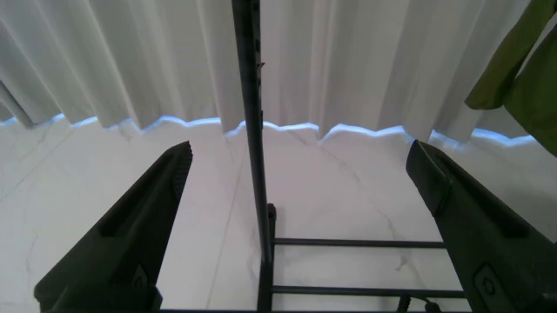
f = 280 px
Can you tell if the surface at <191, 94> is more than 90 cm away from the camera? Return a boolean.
true
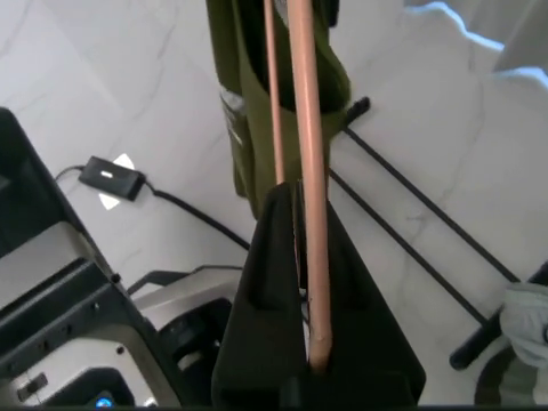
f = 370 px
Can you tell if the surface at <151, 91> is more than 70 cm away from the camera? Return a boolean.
true
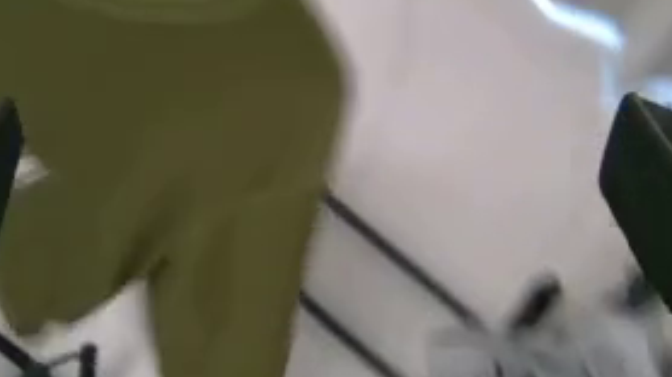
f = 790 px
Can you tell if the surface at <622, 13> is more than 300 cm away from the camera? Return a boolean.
false
